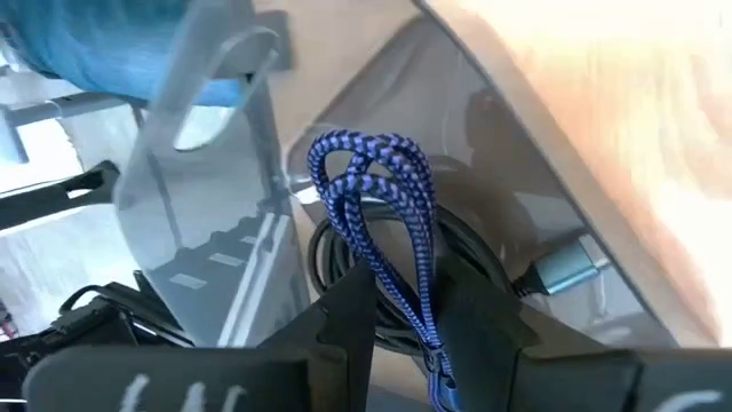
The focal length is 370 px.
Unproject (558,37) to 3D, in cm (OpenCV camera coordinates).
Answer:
(6.1, -5.4, 11.6)

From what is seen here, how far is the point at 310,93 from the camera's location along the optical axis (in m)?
0.17

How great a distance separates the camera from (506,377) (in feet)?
0.20

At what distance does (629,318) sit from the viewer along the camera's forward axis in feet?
0.44

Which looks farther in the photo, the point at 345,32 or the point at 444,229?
the point at 345,32

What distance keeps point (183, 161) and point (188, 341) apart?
0.786ft

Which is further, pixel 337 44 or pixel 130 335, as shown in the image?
pixel 130 335

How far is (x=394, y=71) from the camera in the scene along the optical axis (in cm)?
14.9

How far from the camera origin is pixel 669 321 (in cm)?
12.8

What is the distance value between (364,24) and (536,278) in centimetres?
12.0

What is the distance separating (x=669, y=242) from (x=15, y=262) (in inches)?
152.03

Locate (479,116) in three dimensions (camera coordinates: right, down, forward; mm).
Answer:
(42, -35, 138)

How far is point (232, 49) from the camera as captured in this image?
0.587 feet

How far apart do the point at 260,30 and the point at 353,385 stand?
6.44 inches

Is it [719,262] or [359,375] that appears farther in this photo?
[719,262]

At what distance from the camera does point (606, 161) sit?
0.12 metres

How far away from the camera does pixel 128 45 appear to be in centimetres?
48.9

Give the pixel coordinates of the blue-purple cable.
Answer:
[378, 188]
